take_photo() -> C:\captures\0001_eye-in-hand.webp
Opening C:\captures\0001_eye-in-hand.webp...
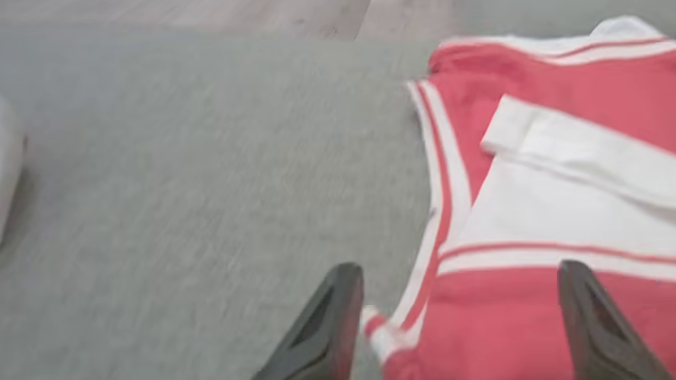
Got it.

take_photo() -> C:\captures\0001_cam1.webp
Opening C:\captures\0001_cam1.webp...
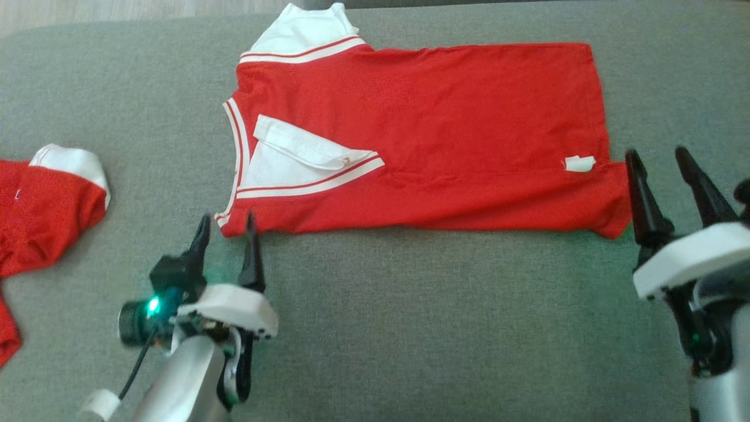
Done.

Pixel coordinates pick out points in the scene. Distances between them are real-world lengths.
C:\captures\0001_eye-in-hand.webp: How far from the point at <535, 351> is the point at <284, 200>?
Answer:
0.109 m
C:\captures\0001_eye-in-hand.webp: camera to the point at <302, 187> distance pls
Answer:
0.199 m
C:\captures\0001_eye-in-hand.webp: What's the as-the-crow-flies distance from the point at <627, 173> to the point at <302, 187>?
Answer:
0.124 m
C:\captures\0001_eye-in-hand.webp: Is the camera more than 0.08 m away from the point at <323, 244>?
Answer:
yes
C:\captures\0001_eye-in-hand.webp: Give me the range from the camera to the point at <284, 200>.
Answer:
0.194 m
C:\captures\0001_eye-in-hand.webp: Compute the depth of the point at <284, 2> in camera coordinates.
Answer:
1.404 m
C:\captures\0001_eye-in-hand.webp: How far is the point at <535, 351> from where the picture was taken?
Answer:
0.117 m
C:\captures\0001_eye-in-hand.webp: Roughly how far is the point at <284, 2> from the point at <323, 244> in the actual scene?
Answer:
1.334 m
